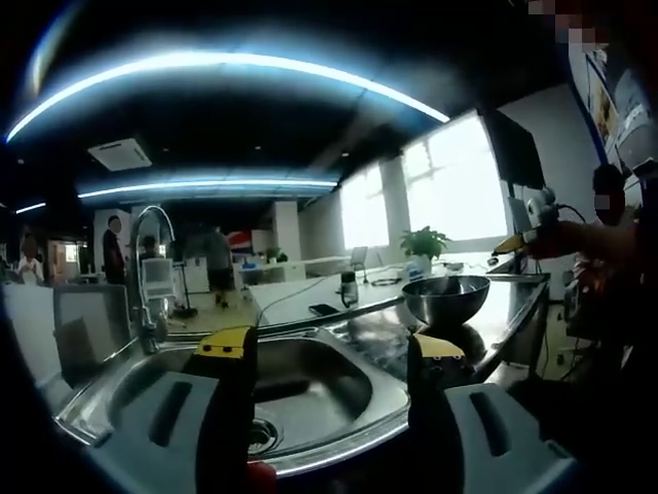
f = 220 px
(1) Need the closer of pixel column 344, row 277 and pixel column 312, row 172 to the camera. Use a full sentence.
Solution: Of the two, pixel column 344, row 277 and pixel column 312, row 172, the one nearest the camera is pixel column 344, row 277.
(2) How far is pixel column 331, row 189 away from pixel column 245, row 358? Round it. Use a full sentence.
Solution: Pixel column 331, row 189 and pixel column 245, row 358 sit about 4.8 metres from each other.
(3) I need to know which is nearer the camera, pixel column 356, row 122 or pixel column 314, row 182. Use a full sentence.
Solution: Comparing pixel column 356, row 122 and pixel column 314, row 182, the smaller distance from the camera belongs to pixel column 356, row 122.
(4) What is the depth value of pixel column 331, row 189? Round it. Use a full sentence.
Solution: Along the camera's viewing axis, pixel column 331, row 189 is 4.7 metres out.
